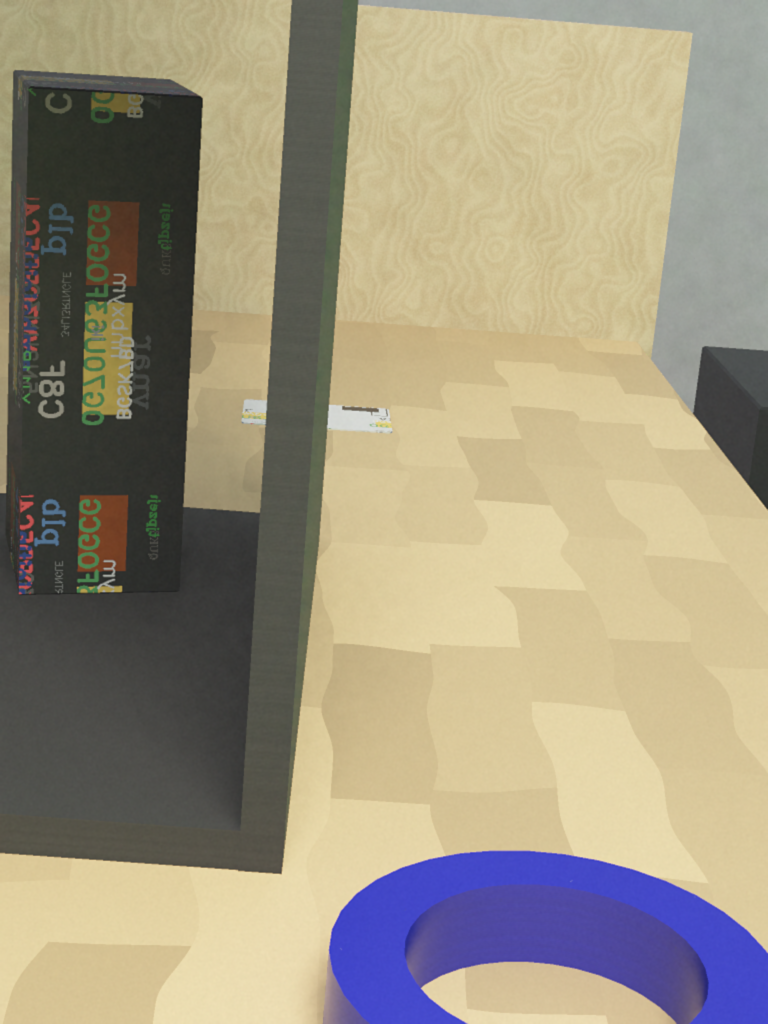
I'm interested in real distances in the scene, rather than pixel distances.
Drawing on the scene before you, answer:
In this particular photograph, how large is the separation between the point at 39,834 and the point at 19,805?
1.1 centimetres

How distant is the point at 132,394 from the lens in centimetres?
67.2

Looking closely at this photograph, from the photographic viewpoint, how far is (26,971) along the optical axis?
18.24 inches

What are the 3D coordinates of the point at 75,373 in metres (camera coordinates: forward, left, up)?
(0.664, 0.115, 0.052)

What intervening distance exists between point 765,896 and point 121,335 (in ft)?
1.013

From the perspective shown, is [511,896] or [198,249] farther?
[198,249]

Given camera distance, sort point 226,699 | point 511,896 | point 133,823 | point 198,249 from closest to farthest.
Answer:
point 511,896 → point 133,823 → point 226,699 → point 198,249

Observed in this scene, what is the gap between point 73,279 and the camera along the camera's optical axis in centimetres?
65.3

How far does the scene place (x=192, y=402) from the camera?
104.2cm

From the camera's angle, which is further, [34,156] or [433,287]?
[433,287]

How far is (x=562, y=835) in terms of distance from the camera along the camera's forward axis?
22.04 inches

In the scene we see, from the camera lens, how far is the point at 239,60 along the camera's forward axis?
1249mm

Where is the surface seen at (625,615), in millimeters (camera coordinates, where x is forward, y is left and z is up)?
(756, -103, -44)

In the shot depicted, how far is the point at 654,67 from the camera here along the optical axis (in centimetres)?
125.8

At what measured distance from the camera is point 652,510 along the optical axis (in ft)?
2.975

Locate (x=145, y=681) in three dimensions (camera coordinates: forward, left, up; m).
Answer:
(0.616, 0.083, -0.059)

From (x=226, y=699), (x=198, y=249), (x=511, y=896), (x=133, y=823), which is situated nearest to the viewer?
(x=511, y=896)

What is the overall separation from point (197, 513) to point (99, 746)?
9.73 inches

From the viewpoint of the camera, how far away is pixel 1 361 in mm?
1101

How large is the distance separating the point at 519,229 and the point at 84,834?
84.8 cm

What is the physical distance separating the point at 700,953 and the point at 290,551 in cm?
15.2

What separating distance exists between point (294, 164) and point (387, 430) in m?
0.555
